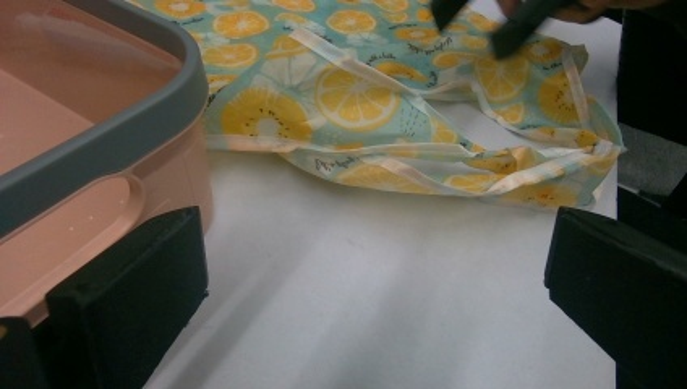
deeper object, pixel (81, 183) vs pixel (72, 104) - Pixel (72, 104).
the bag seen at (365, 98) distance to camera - 8 in.
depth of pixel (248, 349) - 6 in.
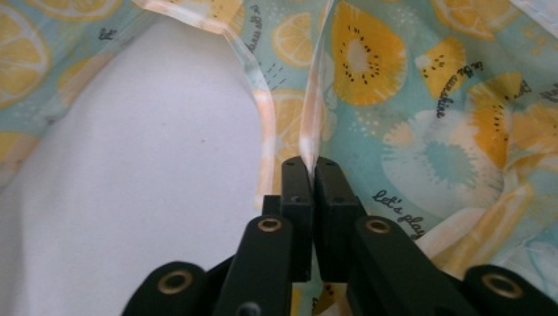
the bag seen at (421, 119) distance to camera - 4 in.
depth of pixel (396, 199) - 4 in.
